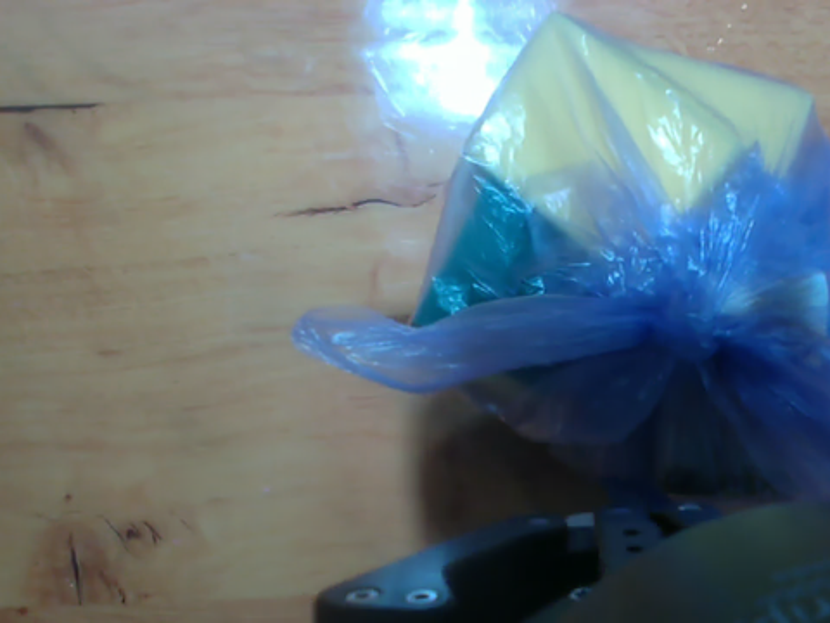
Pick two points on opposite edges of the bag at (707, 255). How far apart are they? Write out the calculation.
True size ≈ 18.6 cm
Endpoints: (640, 479), (762, 76)
Size in pixels = √((762 − 640)² + (479 − 76)²) = 421 px
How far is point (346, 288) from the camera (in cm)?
41.8
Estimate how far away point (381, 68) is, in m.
0.398
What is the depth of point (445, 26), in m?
0.396
